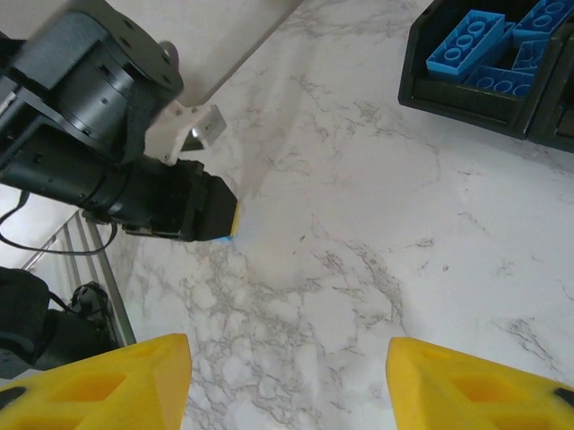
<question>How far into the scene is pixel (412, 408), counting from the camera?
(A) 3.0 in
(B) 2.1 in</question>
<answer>A</answer>
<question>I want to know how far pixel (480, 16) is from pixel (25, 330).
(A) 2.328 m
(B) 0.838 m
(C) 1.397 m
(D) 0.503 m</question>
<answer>D</answer>
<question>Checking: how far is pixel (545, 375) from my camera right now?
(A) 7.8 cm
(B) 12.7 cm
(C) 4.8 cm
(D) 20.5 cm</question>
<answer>D</answer>
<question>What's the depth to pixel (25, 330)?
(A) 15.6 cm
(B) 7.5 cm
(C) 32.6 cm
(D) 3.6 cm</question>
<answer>C</answer>
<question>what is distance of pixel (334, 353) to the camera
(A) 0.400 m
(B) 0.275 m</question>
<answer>B</answer>
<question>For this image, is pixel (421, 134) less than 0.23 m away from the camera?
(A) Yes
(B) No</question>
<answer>B</answer>
